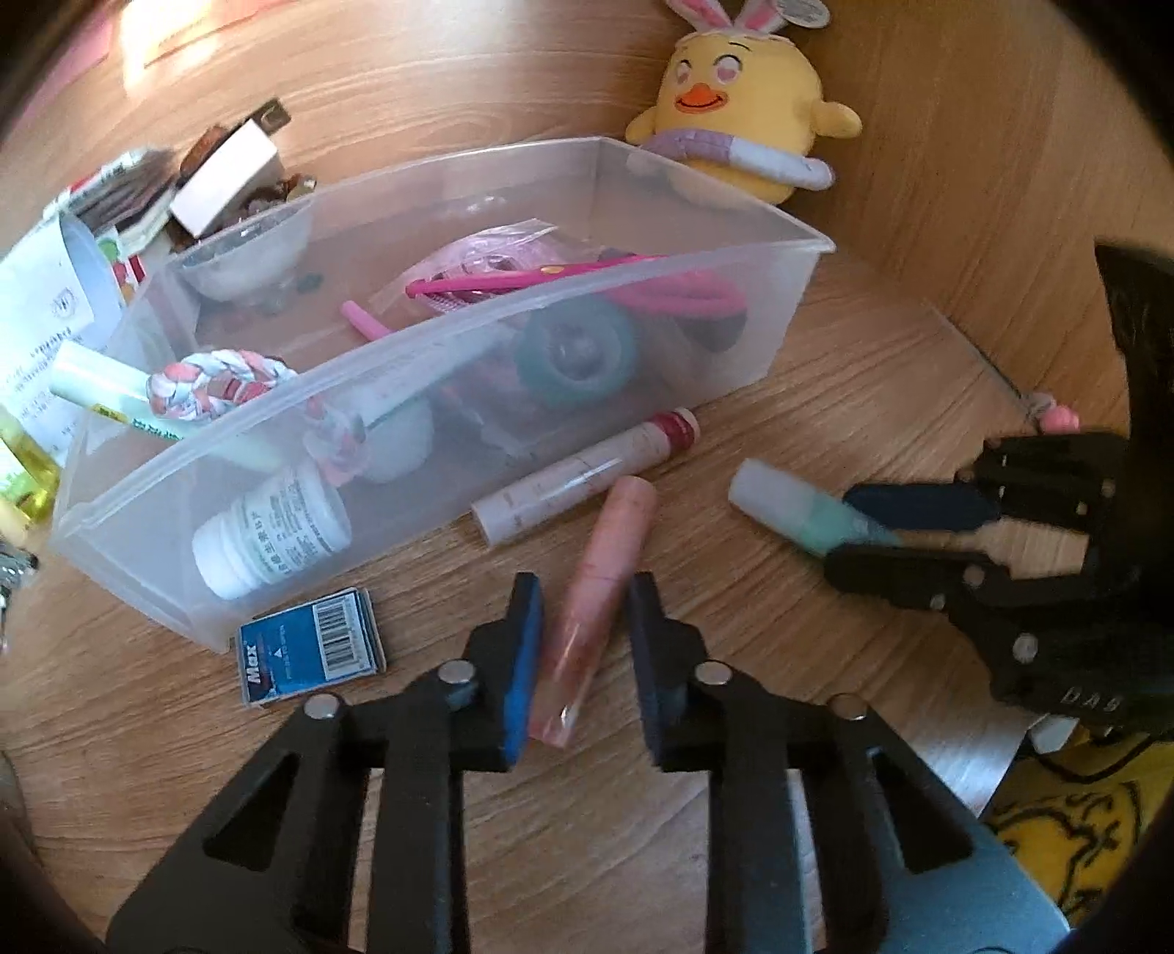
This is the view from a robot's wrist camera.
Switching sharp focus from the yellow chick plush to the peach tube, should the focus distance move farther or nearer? nearer
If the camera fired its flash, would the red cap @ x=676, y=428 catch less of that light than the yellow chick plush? no
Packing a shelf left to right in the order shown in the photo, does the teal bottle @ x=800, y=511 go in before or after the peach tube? after
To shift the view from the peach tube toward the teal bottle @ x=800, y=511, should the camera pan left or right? right
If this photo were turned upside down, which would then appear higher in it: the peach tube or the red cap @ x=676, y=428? the peach tube
